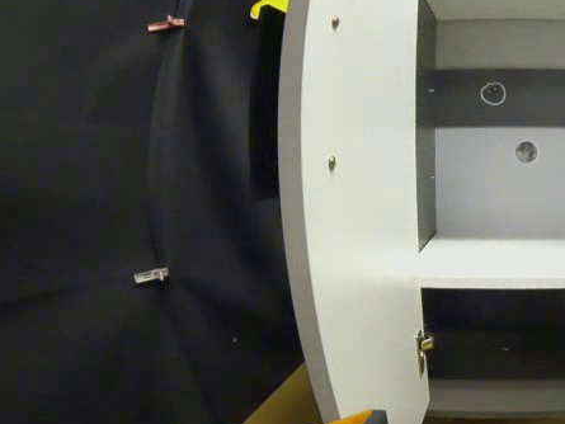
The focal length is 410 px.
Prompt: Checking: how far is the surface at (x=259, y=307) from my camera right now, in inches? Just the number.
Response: 43.5

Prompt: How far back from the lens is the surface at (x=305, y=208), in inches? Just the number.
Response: 8.7

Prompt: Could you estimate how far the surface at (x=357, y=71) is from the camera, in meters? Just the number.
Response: 0.277

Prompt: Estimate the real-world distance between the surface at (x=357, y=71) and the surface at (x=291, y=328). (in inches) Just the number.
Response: 37.3

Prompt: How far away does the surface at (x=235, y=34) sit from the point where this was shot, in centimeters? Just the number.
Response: 104.6

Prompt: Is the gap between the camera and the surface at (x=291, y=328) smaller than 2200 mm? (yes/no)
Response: yes

